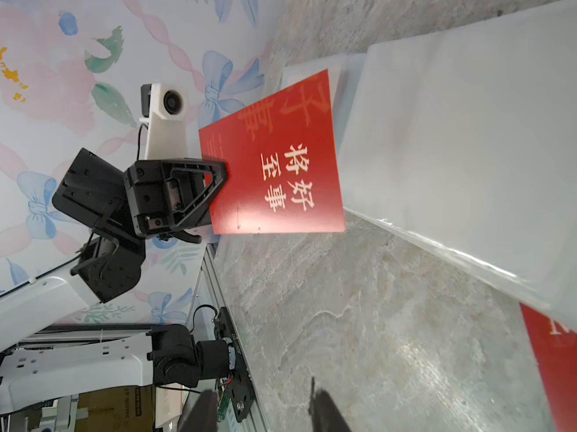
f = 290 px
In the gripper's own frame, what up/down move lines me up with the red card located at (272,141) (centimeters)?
It's 5.0 centimeters up.
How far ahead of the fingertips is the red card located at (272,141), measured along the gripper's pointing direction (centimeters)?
Looks like 16.2 centimeters.
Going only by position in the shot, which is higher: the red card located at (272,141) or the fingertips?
The red card located at (272,141) is higher in the shot.
